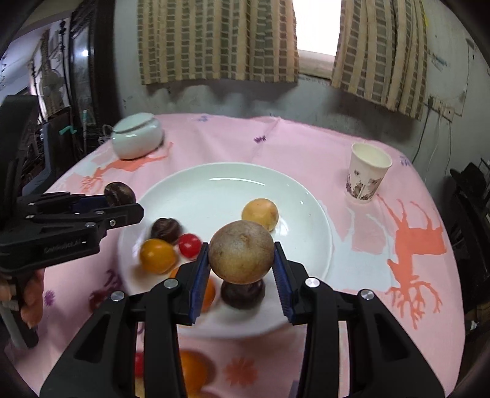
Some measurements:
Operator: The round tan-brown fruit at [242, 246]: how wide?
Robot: approx. 3.8 cm
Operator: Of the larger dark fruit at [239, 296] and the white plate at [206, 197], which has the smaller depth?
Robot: the larger dark fruit
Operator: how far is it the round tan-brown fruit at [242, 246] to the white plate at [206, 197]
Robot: approx. 19.1 cm
